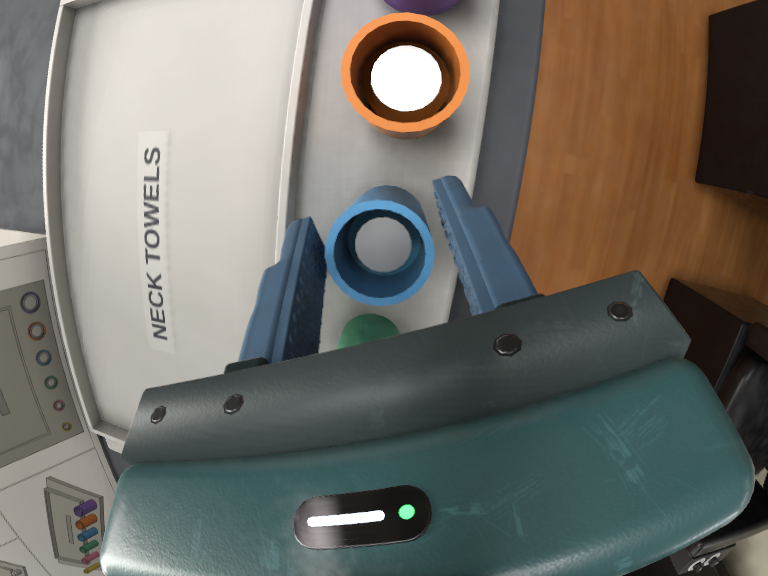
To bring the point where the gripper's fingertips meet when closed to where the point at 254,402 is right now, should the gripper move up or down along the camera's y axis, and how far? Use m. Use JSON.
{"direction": "down", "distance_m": 0.048}

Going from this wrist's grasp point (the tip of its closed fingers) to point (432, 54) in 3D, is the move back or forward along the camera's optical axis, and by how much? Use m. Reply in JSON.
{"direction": "back", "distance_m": 0.025}

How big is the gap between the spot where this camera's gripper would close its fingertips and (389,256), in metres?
0.02

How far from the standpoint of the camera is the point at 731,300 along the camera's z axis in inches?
33.30

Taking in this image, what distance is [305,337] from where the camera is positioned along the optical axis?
110mm

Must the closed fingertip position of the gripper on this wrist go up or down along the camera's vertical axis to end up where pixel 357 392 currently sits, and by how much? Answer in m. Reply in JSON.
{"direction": "down", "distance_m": 0.045}

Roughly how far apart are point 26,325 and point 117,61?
211mm

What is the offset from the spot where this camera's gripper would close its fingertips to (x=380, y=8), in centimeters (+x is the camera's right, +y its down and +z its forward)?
(0.1, -10.8, 0.3)

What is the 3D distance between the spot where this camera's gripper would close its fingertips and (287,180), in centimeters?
5.3

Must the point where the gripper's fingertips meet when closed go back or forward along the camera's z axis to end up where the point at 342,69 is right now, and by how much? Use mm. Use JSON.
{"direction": "back", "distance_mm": 39}

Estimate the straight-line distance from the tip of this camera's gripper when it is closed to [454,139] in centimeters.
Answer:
6.2

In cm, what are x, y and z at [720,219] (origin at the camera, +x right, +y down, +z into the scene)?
(110.4, -22.5, 90.8)

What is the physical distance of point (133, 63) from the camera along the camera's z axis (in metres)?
0.16

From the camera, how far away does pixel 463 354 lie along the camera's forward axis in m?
0.06

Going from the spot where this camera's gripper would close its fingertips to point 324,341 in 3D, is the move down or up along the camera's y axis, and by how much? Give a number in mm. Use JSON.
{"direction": "down", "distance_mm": 58}

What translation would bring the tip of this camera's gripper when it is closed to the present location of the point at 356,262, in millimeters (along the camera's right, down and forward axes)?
(-9, 17, 12)

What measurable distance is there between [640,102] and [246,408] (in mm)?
1193

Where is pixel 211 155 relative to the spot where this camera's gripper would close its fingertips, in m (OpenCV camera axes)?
(-0.089, -0.043, 0.031)

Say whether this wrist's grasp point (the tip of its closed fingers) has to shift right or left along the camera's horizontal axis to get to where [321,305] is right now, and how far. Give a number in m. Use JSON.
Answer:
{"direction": "left", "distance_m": 0.019}

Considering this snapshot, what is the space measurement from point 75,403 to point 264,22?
1.116ft
